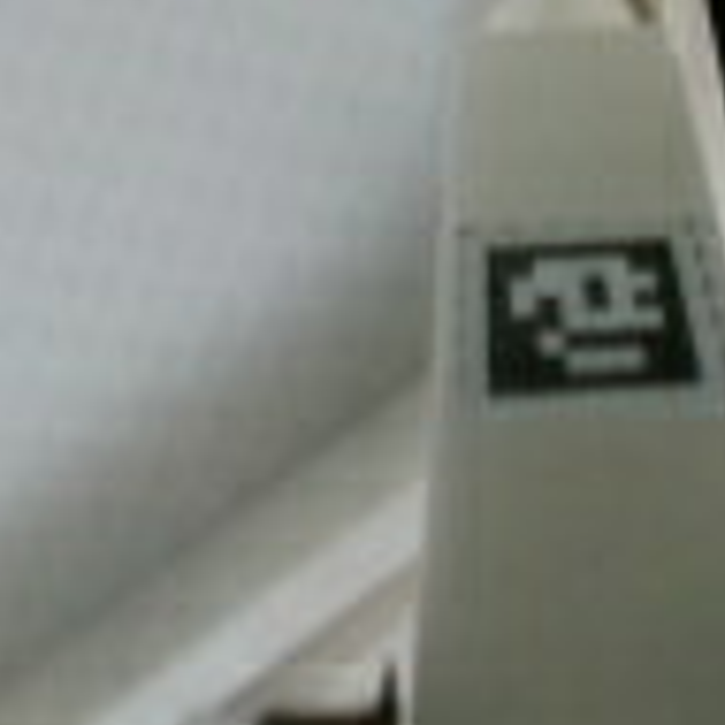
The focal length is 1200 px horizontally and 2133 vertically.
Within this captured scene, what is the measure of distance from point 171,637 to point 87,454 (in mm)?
23

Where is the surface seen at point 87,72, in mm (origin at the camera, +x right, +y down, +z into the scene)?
(-45, -27, 207)

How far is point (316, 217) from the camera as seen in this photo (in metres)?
0.210

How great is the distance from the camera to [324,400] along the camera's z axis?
8.53 inches

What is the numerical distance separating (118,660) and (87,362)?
29 millimetres

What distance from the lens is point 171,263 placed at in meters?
0.213

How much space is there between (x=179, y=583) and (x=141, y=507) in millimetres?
10

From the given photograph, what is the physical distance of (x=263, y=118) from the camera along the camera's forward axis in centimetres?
20.7

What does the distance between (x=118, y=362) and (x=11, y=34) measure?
0.035 meters

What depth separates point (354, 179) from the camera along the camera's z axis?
20.9cm

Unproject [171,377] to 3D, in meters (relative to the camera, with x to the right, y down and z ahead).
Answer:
(-0.032, 0.001, 0.217)

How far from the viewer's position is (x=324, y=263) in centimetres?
21.2

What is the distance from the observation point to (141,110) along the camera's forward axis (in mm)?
208

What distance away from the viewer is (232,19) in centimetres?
20.4

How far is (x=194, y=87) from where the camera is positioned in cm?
20.7

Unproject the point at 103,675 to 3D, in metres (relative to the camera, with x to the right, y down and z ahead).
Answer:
(-0.043, 0.029, 0.220)
